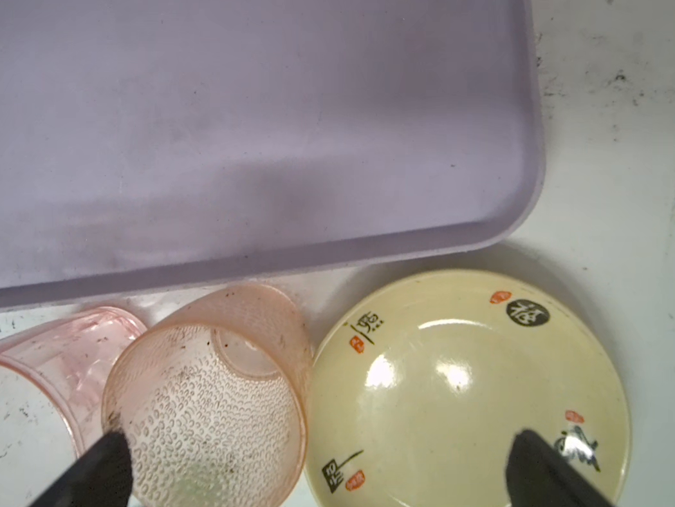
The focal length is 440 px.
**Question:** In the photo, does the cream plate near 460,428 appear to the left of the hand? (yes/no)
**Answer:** No.

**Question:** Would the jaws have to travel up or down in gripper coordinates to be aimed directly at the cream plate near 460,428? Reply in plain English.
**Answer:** For pointing at the cream plate near 460,428, the required vertical shift in the end effector's frame is down.

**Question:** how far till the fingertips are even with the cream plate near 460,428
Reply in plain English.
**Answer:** In the pointing direction, the distance still to close between the jaws and the cream plate near 460,428 is 8.4 cm.

